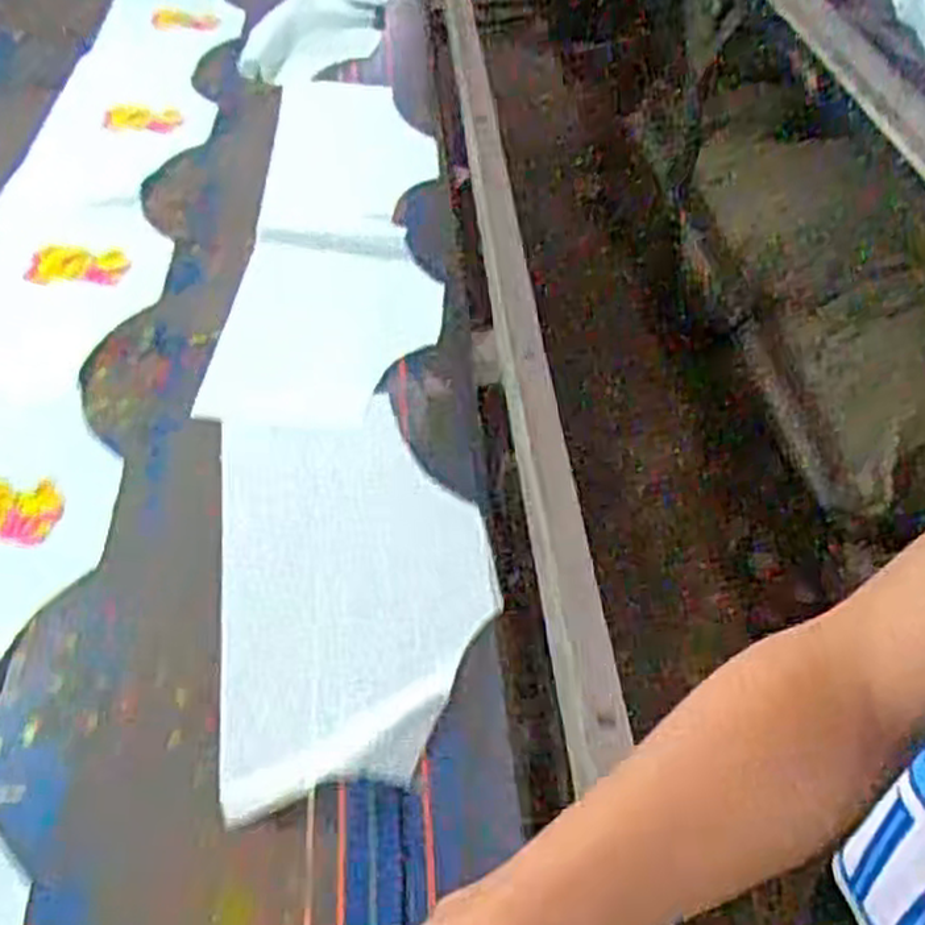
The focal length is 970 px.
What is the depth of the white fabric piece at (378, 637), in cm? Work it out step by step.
Opposite edges: (373, 397), (370, 779)
True size ≈ 25.6 cm
Apparent size = √((373 - 370)² + (779 - 397)²) = 382 px
Depth = focal length · true size / apparent size = 970 · 25.6 / 382 = 65.0 cm
